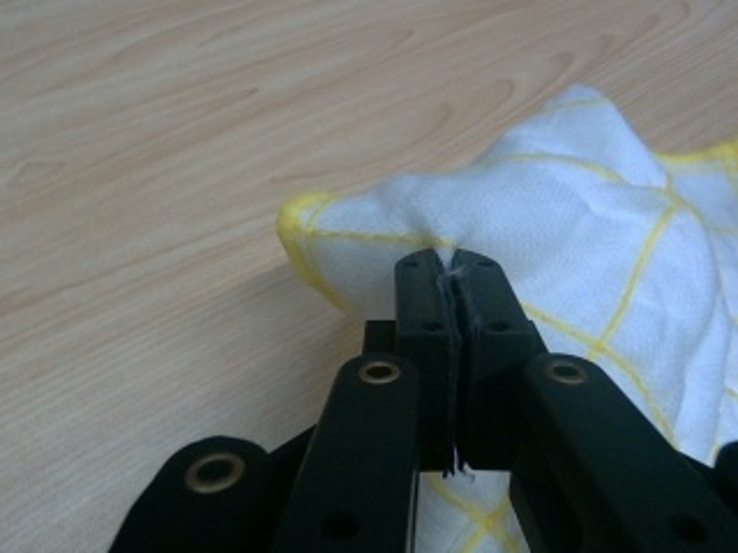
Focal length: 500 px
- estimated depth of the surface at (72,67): 25.2 cm
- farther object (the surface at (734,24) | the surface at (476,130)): the surface at (734,24)
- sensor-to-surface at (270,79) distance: 25.4 cm
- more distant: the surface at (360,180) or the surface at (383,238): the surface at (360,180)
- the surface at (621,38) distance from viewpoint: 29.2 cm
